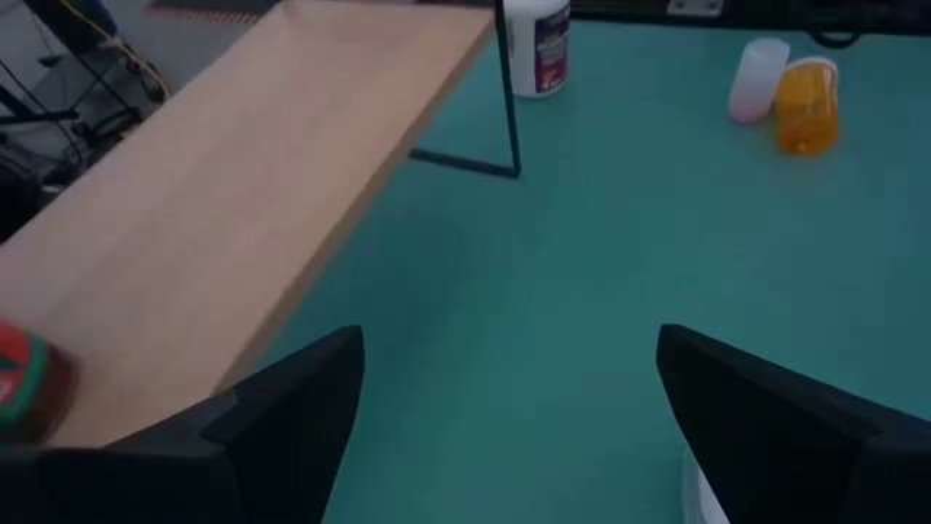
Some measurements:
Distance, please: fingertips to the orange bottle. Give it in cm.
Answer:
39.0
